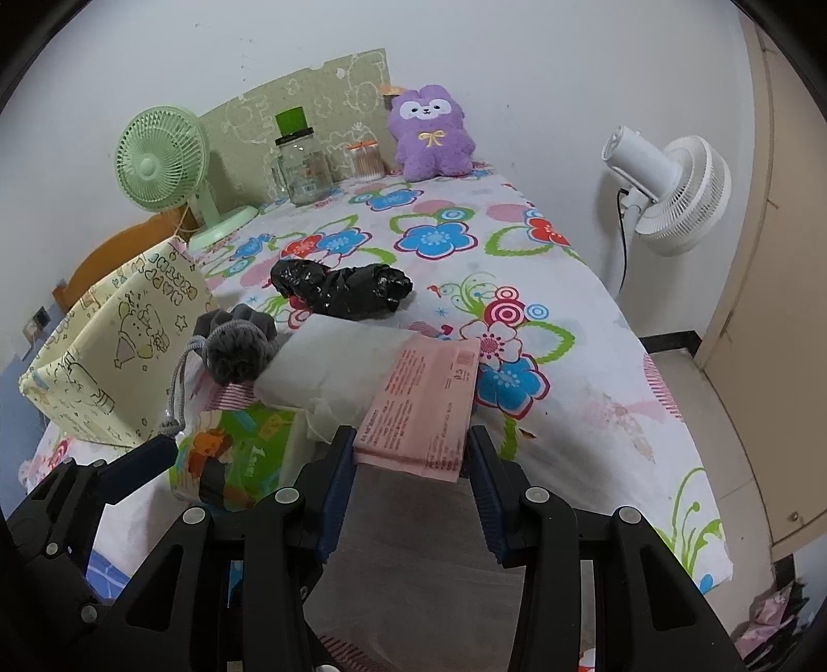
Ignore everything else; how wide is the pink packet? Tell me briefly.
In reality, the pink packet is 4.0 centimetres wide.
Which has the larger depth value, the white roll or the pink packet? Use a full sentence.
Comparing the pink packet and the white roll, the more distant object is the white roll.
Find the real distance, not the image one, between the white roll at (336, 356) and the pink packet at (429, 398). Use a full sentence.
The estimated distance from the pink packet to the white roll is 6.5 centimetres.
